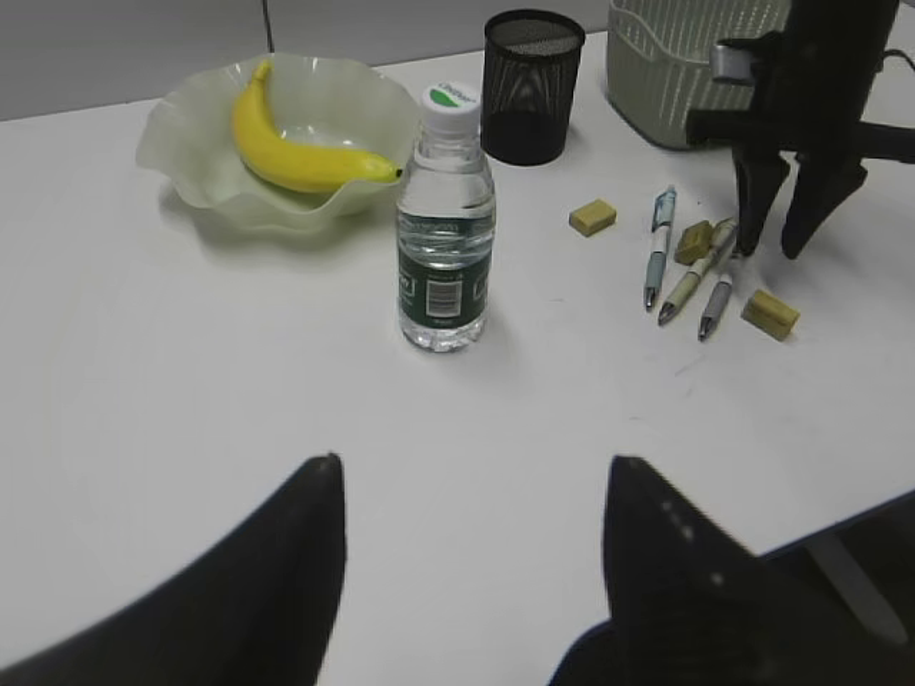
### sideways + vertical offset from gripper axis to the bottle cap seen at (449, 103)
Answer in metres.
0.009 m left, 0.049 m up.

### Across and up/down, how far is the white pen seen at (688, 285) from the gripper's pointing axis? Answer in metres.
0.156 m right, 0.082 m down.

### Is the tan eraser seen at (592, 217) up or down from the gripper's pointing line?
Down.

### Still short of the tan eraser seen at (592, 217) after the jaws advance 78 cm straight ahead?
No.

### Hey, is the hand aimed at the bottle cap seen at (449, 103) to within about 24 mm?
No.

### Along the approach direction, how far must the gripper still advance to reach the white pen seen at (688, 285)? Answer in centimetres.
About 37.1 cm.

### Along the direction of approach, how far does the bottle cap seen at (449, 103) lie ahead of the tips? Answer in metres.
About 0.256 m.

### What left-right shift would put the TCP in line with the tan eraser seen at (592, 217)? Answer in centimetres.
9.7 cm right.

